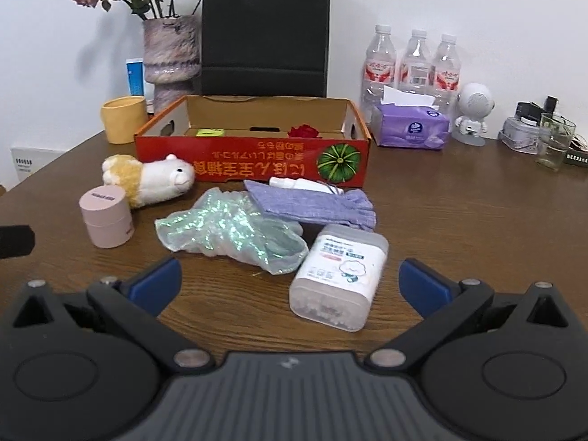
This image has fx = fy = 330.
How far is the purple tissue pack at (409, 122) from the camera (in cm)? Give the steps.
Actual span: about 7.8 cm
Edges: (408, 148), (411, 106)
Apparent span = sqrt((411 - 408)^2 + (148 - 106)^2) = 42 px
Distance = focal length * actual span / apparent span = 330 * 7.8 / 42 = 61.3 cm
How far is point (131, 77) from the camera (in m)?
0.70
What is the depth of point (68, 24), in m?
0.76
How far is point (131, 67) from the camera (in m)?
0.69
